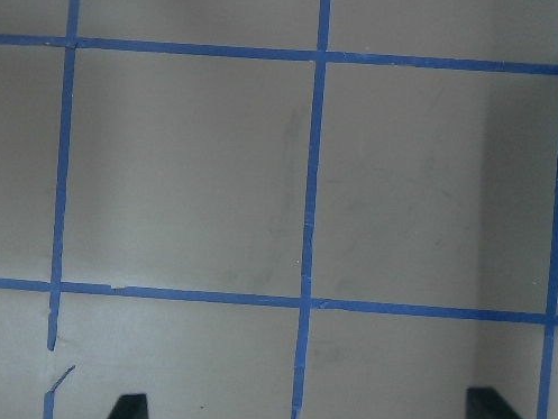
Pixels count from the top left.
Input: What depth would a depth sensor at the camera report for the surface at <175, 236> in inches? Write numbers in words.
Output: twenty inches
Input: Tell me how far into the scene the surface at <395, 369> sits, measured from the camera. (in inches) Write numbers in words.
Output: twenty inches
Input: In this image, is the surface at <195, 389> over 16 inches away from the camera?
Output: yes
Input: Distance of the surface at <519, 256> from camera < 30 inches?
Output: yes
